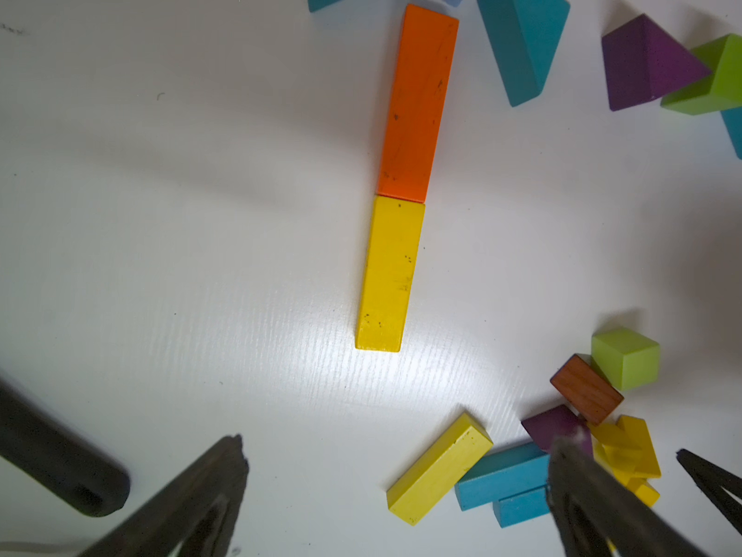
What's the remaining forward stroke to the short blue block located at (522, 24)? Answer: 12.7cm forward.
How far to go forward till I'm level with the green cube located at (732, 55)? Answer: About 14.7cm along the axis.
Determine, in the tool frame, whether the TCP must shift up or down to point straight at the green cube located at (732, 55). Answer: The gripper should go up.
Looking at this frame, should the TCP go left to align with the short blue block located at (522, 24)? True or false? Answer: false
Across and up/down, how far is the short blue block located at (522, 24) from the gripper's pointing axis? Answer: You'd move 6.2cm right and 12.3cm up.
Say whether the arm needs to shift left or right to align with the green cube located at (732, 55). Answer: That's right.
